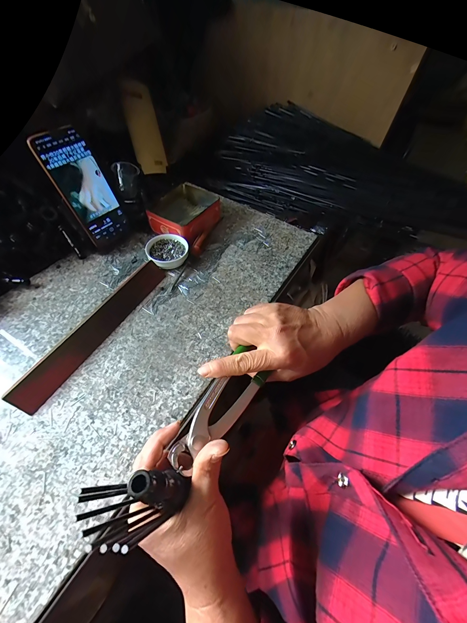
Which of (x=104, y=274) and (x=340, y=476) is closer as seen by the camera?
(x=340, y=476)

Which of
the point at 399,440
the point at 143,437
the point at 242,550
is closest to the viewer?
the point at 399,440

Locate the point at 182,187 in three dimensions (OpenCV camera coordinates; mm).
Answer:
(-109, -264, 537)

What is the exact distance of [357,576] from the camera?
170 millimetres

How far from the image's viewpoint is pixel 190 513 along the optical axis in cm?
18.3

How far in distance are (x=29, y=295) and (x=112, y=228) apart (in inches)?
6.77

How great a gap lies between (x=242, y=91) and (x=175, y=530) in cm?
88.8

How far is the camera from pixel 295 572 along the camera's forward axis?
26.6 cm

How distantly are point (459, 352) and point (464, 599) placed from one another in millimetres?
150

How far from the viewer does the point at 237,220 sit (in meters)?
0.548

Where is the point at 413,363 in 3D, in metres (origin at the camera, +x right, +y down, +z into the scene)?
(0.156, 0.045, 0.218)

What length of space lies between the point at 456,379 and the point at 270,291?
0.273 m

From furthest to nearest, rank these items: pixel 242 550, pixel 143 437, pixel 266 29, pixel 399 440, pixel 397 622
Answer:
1. pixel 266 29
2. pixel 242 550
3. pixel 143 437
4. pixel 399 440
5. pixel 397 622

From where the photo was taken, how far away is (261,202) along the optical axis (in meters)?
0.588

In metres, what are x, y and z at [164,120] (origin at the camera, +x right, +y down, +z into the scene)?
(-0.171, -0.470, 0.619)

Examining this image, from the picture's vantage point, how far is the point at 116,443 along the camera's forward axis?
0.284 meters

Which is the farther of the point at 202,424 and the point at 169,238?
the point at 169,238

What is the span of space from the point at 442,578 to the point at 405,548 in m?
0.018

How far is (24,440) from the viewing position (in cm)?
28.3

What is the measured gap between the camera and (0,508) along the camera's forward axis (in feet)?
0.810

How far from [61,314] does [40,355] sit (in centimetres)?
6.8

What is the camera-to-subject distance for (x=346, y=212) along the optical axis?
0.515 meters

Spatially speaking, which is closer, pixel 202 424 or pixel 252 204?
pixel 202 424
